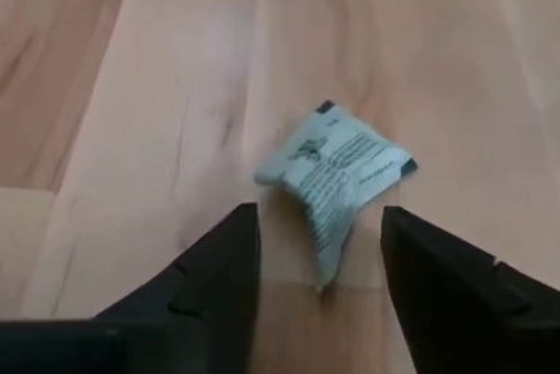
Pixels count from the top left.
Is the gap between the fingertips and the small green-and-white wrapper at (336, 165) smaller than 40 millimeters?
yes

